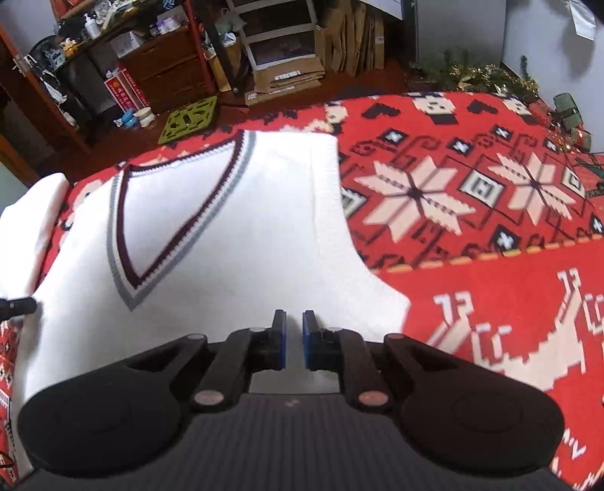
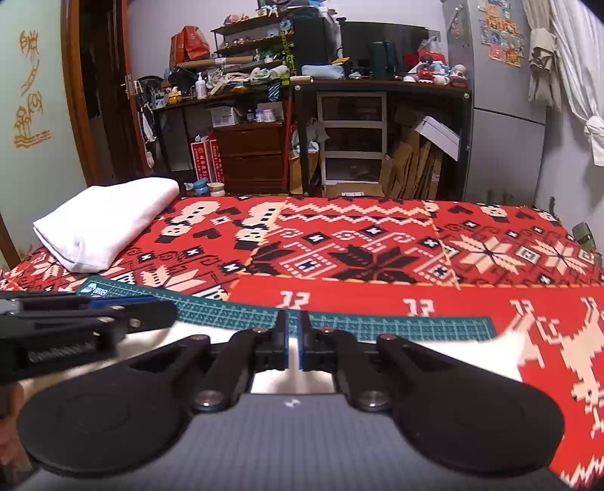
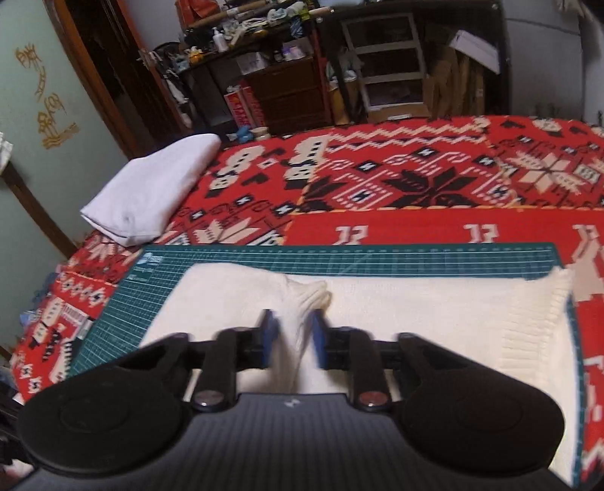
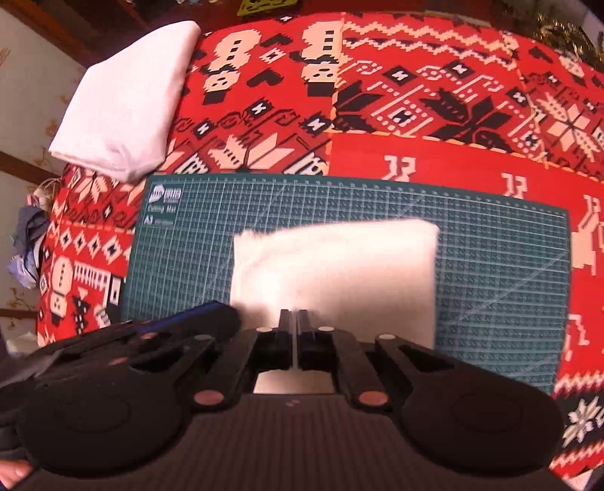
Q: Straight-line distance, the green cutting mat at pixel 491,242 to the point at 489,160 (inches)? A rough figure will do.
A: 3 inches
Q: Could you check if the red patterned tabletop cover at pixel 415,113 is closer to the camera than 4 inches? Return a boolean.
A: False
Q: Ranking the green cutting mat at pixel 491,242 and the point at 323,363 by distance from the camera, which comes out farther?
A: The green cutting mat at pixel 491,242
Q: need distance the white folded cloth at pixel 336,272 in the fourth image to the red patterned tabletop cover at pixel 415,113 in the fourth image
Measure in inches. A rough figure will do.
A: 7 inches
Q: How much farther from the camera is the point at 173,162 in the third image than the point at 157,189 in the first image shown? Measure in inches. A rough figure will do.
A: 7 inches
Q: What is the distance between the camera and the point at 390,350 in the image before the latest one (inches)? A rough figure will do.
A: 3 inches
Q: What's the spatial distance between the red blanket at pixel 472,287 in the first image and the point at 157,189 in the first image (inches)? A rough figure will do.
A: 12 inches
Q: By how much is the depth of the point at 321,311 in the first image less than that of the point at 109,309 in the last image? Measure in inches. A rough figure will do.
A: 5 inches
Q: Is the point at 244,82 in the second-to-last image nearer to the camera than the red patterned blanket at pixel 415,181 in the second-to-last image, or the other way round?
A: The red patterned blanket at pixel 415,181 in the second-to-last image
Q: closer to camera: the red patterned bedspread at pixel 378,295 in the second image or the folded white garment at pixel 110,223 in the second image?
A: The red patterned bedspread
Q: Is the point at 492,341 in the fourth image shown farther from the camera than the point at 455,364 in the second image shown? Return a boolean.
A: True
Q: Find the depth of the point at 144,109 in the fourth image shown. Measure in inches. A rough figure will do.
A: 11 inches
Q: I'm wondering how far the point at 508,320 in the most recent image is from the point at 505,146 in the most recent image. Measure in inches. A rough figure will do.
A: 6 inches
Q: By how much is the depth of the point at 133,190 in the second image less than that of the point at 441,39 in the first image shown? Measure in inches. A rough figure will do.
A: 18 inches
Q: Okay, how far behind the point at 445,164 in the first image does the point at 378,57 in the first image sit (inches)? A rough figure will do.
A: 38 inches
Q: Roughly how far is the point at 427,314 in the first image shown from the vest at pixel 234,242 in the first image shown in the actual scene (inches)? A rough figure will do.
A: 6 inches
